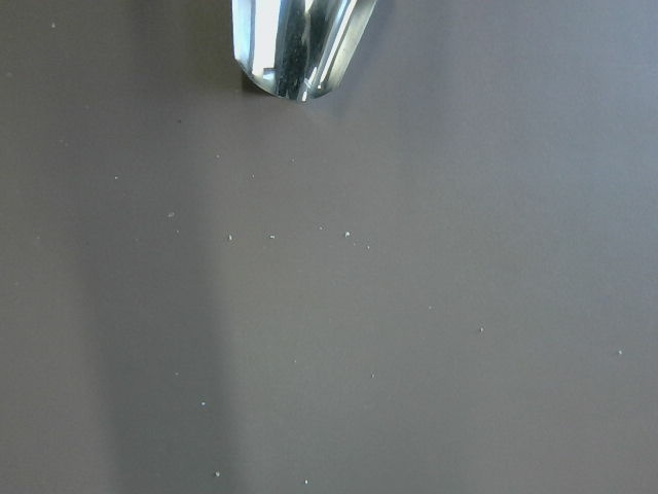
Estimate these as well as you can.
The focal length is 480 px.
Operator: please estimate depth for the point at (619, 252)
I need it in cm.
Robot: 34.6 cm from the camera.
Operator: depth from camera for the point at (195, 206)
I need it in cm.
Robot: Its depth is about 32.4 cm.
Operator: How far is the point at (599, 366) located from the point at (619, 252), in cm?
Robot: Approximately 8.7 cm.
Operator: Depth estimate for the point at (259, 210), please. I need it in cm.
Robot: That's 32.7 cm.
Operator: Depth estimate for the point at (249, 95), please. I need it in cm.
Robot: It's about 31.5 cm away.
Operator: Depth estimate for the point at (599, 366), please. I need it in cm.
Robot: Approximately 35.7 cm.
Operator: How far off is the point at (569, 355) from whoever took this picture, in cm?
Robot: 35.4 cm, roughly.
Operator: Q: distance between the point at (249, 95) and the point at (259, 210), in cm?
Robot: About 7.7 cm.
